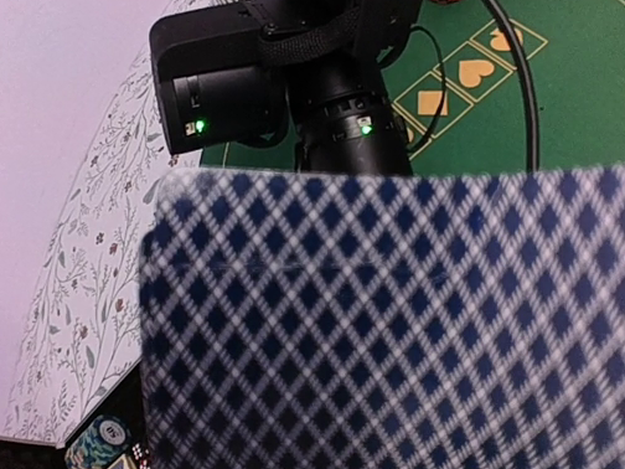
Prompt: Which has more distance from the camera: pixel (478, 148) or pixel (104, 252)?
Response: pixel (104, 252)

Prompt: Find the distance between pixel (478, 148) and pixel (106, 4). Measure in millimetres. Roughly is fine.
Response: 609 mm

Prompt: What is the distance between the camera and pixel (63, 120)? Measure in millimetres. Roughly is fine.
Response: 545 mm

Prompt: In the actual world, pixel (104, 252) is how far from pixel (577, 158)? Measure in millimetres. Roughly is fine.
Response: 491 mm

Prompt: When you look at this picture and think about how far things are from the camera, which would you say is nearer, pixel (577, 158) or pixel (146, 13)?
Response: pixel (577, 158)

Prompt: Given 100 mm, is pixel (345, 133) nearer the camera than that?
Response: no

